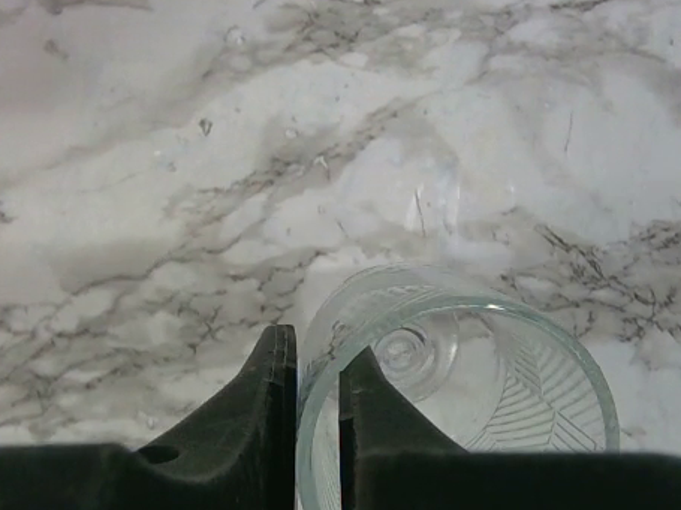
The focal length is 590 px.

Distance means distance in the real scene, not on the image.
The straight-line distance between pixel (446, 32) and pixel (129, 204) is 6.9in.
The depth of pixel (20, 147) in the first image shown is 11.1in.
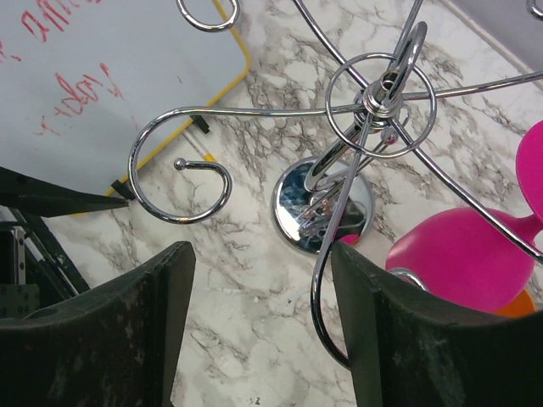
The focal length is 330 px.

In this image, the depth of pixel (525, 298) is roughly 11.6in.
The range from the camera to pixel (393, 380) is 2.9in.
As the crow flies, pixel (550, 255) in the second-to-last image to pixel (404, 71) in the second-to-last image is 4.5in.
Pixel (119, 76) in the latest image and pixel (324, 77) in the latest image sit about 11.7in from each other.
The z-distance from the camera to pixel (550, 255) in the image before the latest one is 11.4in.
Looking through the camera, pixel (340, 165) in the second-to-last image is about 11.3in away.
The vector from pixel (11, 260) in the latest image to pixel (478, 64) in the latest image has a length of 25.4in.
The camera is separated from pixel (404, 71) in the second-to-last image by 11.2in.
